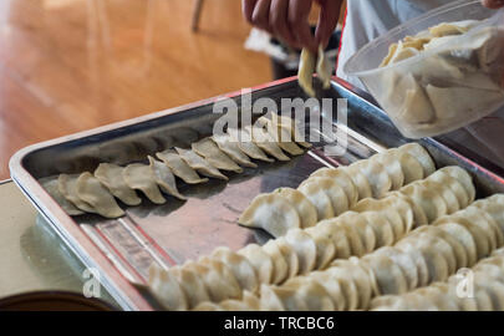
### Find the distance between the raw dumpling @ (459, 100) and the row of dumplings @ (397, 261).
[A] 0.1 meters
[B] 0.2 meters
[B] 0.2 meters

